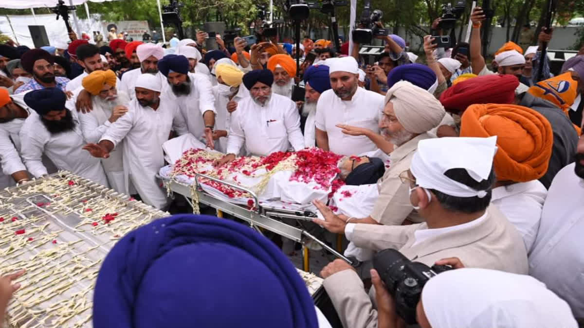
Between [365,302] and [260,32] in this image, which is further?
[260,32]

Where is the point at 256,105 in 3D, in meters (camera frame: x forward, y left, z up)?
(3.90, 0.42, 0.69)

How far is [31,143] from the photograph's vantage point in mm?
3260

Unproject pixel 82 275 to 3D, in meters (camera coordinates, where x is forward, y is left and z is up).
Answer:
(1.71, 1.09, -0.58)

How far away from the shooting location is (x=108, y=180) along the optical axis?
4.20 metres

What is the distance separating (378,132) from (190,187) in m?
2.01

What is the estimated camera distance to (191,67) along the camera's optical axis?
5754 mm

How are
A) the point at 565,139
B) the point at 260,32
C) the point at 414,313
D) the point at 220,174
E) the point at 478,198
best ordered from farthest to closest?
the point at 260,32, the point at 220,174, the point at 565,139, the point at 478,198, the point at 414,313

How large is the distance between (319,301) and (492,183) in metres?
0.95

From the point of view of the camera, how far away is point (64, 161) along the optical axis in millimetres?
3570

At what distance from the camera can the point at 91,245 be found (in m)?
1.95

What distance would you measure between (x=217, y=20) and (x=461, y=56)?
73.2 ft

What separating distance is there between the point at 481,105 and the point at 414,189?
880mm

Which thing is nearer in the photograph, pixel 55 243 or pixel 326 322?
pixel 326 322

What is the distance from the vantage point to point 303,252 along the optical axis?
8.75 ft

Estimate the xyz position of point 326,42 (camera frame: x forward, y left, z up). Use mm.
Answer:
(7754, -815, 2850)

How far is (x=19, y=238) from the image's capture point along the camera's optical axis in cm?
203

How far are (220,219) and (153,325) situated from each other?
9.3 inches

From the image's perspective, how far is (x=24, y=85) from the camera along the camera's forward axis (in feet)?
14.8

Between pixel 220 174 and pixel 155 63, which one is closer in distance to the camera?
pixel 220 174

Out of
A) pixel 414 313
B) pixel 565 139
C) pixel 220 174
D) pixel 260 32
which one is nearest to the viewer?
pixel 414 313

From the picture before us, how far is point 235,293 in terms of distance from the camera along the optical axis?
617 mm

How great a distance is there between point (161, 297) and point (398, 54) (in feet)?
15.6
